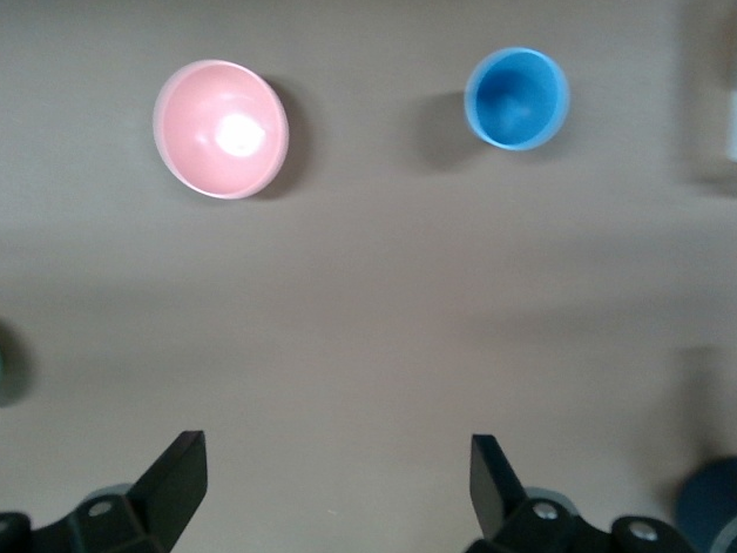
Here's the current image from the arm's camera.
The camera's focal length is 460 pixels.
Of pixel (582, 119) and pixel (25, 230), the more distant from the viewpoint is pixel (25, 230).
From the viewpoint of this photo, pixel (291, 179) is 52.5 centimeters away.
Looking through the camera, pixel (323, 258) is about 54.3 centimeters away.
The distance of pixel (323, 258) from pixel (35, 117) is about 37.3 centimeters.
